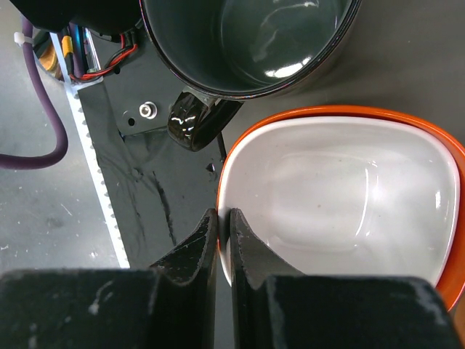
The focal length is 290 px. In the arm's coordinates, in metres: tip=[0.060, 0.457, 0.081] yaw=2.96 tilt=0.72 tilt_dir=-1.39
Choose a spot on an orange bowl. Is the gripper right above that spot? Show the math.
Orange bowl: at (451, 283)
Going straight down, the gripper lands at: (253, 186)
Offset right in the picture ≈ 0.104 m
Offset up in the picture ≈ -0.019 m
Picture right, in the arm's axes = (cos(yaw), sin(yaw)) = (cos(2.96), sin(2.96)) = (-0.984, 0.181)
Picture up, in the arm's axes = (-sin(yaw), cos(yaw)) = (-0.181, -0.984)
Move = offset right × picture right + offset up × picture up = 0.104 × (-0.984, 0.181) + (-0.019) × (-0.181, -0.984) = (-0.099, 0.038) m
Goal = tip + move = (0.060, 0.457) + (-0.099, 0.038) = (-0.039, 0.495) m
Length of the move = √((-0.099)² + 0.038²) = 0.106 m
Lined up (within 0.02 m)? 0.106 ≥ 0.02, so no
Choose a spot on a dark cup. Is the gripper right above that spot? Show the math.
Dark cup: at (237, 51)
Going straight down, the gripper lands at: (253, 186)
Offset right in the picture ≈ -0.011 m
Offset up in the picture ≈ 0.094 m
Picture right, in the arm's axes = (cos(yaw), sin(yaw)) = (cos(2.96), sin(2.96)) = (-0.984, 0.181)
Picture up, in the arm's axes = (-sin(yaw), cos(yaw)) = (-0.181, -0.984)
Move = offset right × picture right + offset up × picture up = -0.011 × (-0.984, 0.181) + 0.094 × (-0.181, -0.984) = (-0.006, -0.094) m
Goal = tip + move = (0.060, 0.457) + (-0.006, -0.094) = (0.054, 0.363) m
Length of the move = √((-0.006)² + (-0.094)²) = 0.094 m
Lined up (within 0.02 m)? 0.094 ≥ 0.02, so no
